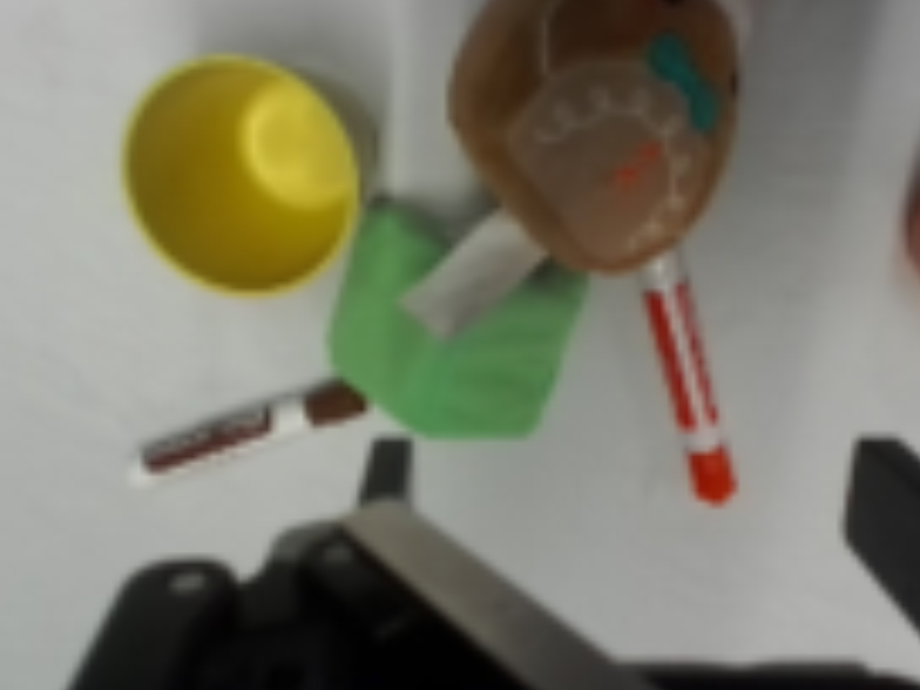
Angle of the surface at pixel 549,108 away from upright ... 77°
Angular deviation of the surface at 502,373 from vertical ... 47°
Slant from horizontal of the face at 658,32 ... 35°
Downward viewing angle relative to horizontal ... 68°
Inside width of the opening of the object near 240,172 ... 72 millimetres
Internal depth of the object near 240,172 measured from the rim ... 74 millimetres
